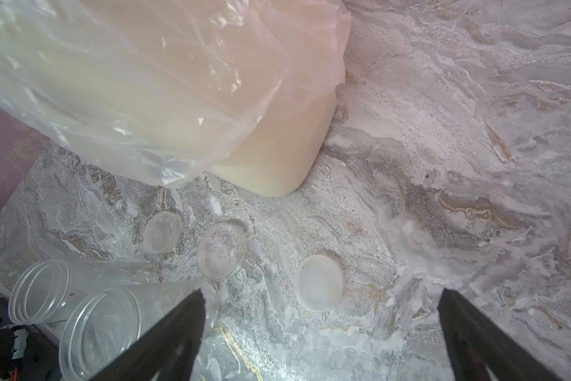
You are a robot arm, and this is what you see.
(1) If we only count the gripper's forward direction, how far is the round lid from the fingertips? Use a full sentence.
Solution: The remaining forward travel before the fingers are even with the round lid is 12.9 cm.
